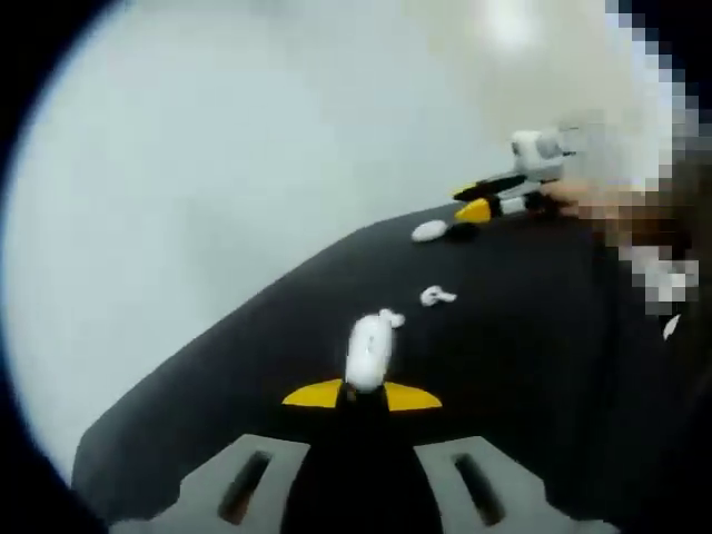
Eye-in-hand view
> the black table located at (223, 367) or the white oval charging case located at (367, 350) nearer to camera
The white oval charging case is nearer.
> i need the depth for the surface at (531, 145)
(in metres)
I'd estimate 0.218 metres.
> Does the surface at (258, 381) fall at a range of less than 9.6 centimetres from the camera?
no
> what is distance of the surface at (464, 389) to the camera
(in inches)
The surface at (464, 389) sits about 4.4 inches away.
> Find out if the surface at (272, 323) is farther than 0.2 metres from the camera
yes
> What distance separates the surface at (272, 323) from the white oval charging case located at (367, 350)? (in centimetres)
That's roughly 24.7 centimetres.
